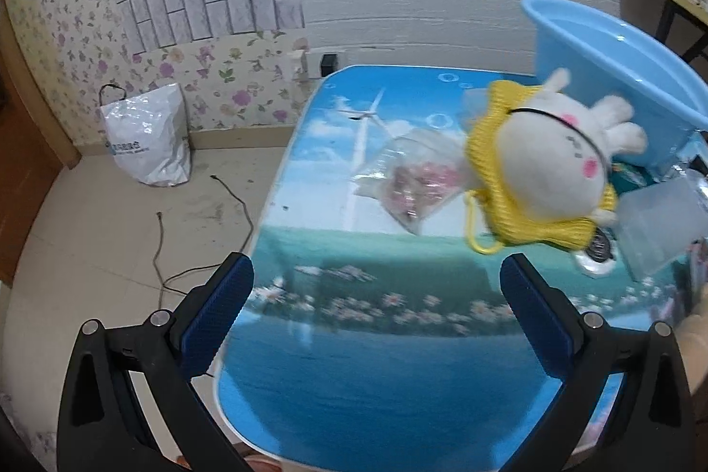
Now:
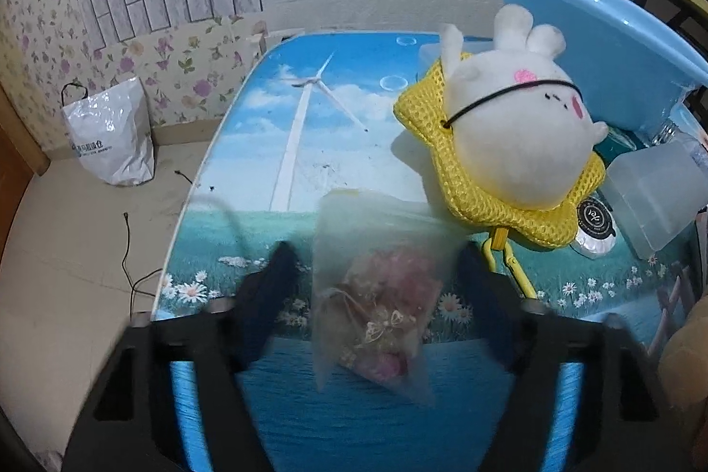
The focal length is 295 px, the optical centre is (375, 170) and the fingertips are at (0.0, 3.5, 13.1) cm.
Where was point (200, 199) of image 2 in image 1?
[274, 216]
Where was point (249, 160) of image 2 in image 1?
[316, 184]
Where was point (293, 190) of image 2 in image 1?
[356, 213]
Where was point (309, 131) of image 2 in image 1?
[368, 162]
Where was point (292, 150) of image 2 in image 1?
[354, 178]
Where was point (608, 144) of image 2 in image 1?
[618, 181]
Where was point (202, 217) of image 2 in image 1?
[277, 232]
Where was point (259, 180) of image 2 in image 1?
[326, 203]
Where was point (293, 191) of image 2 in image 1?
[356, 213]
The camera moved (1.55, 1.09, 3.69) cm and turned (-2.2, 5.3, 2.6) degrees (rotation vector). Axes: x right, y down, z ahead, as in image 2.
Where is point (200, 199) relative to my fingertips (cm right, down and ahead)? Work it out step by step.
Same point in image 1: (274, 216)
Lens distortion: too large to triangulate
Depth by eye ≈ 14.5 cm
Right of the camera ≈ -9.9 cm
Down from the camera ≈ 1.7 cm
Offset = (right, down, depth) − fingertips = (-9.9, 1.7, 14.5) − (0.0, 3.5, 13.1) = (-9.9, -1.8, 1.4) cm
Is that point where the fingertips would close? no
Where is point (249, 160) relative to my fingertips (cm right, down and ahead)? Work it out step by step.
Same point in image 1: (316, 184)
Lens distortion: too large to triangulate
Depth by eye ≈ 16.5 cm
Right of the camera ≈ -7.6 cm
Down from the camera ≈ -0.6 cm
Offset = (right, down, depth) − fingertips = (-7.6, -0.6, 16.5) − (0.0, 3.5, 13.1) = (-7.6, -4.1, 3.4) cm
Is that point where the fingertips would close? no
